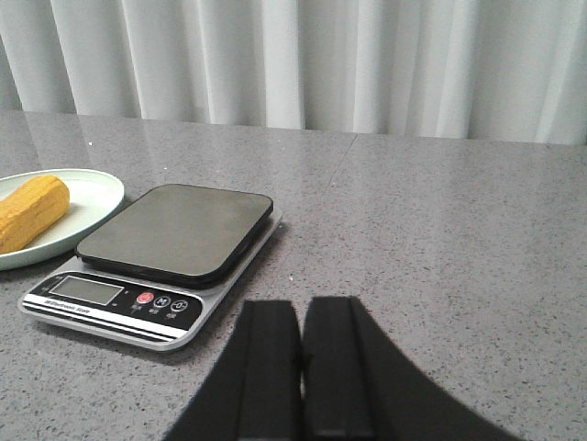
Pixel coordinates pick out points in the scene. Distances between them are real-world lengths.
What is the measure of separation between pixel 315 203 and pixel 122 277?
0.762ft

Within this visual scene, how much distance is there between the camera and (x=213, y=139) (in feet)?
2.404

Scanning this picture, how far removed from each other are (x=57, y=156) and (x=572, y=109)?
749 millimetres

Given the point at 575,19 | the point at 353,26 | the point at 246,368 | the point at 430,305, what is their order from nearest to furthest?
the point at 246,368, the point at 430,305, the point at 575,19, the point at 353,26

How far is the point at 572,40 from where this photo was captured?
0.597 metres

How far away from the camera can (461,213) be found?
484mm

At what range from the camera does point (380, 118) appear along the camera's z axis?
729mm

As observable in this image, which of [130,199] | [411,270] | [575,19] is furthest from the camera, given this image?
[575,19]

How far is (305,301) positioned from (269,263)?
64 millimetres

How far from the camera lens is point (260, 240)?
407 millimetres

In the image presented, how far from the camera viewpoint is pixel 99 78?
0.856m

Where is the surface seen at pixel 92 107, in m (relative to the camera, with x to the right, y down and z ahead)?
(-0.385, -0.199, 0.882)

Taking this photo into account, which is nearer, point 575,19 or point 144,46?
point 575,19

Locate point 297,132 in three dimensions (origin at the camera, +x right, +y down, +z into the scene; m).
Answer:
(0.011, -0.128, 0.750)

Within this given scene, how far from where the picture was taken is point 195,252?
366 millimetres

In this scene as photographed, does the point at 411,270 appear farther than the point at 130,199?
No

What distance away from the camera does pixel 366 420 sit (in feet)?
0.246

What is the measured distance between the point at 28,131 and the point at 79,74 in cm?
14.3

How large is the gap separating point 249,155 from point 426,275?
350mm

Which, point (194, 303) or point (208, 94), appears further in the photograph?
point (208, 94)

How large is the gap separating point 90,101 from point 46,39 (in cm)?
13.5

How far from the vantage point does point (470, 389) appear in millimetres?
283

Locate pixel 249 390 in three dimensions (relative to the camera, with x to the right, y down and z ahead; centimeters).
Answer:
(-0.7, 3.2, 8.0)
